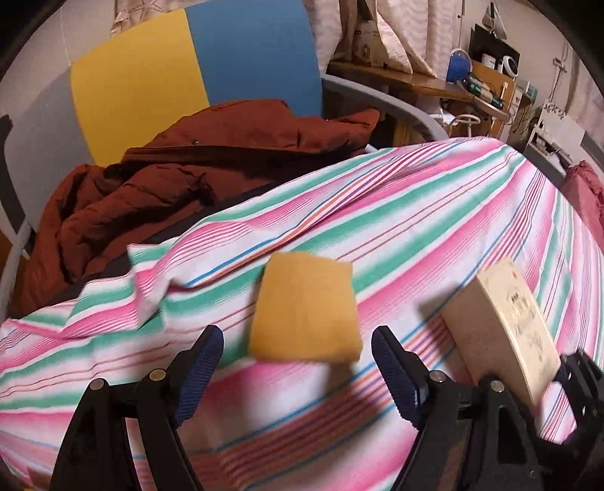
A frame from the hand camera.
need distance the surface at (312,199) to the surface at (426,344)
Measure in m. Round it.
Around 0.14 metres

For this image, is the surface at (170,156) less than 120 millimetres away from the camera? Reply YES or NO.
NO

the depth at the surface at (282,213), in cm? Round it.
Around 19 centimetres

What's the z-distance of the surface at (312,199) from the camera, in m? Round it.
Around 0.19 metres

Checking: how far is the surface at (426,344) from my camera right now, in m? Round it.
Around 0.13 metres

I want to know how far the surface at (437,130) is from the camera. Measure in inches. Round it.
Around 15 inches

